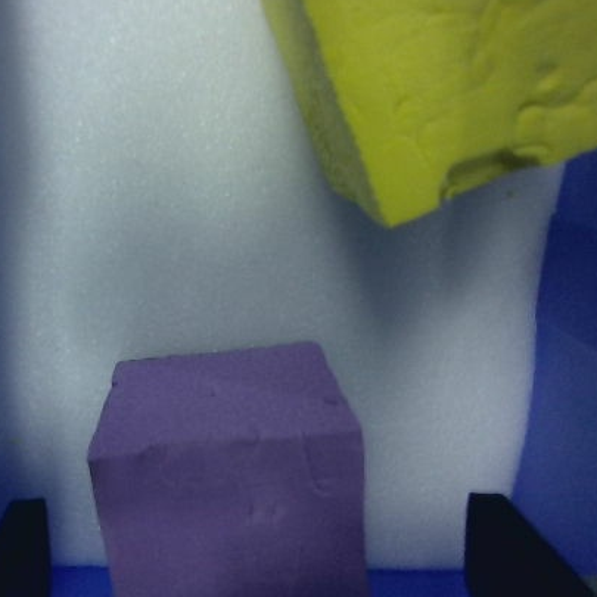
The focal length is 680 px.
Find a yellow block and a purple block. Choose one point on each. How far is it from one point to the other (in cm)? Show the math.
Yellow block: at (459, 53), depth ≈ 12.8 cm
Purple block: at (233, 488), depth ≈ 15.0 cm
Gap in the image plane ≈ 9.8 cm
Depth gap = 15.0 − 12.8 = 2.2 cm
Straight-line distance = √(gap in the image plane² + depth gap²) = √(9.8² + 2.2²) = 10.0 cm
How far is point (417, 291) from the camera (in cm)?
19.6
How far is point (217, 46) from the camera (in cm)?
18.1
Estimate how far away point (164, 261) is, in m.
0.194
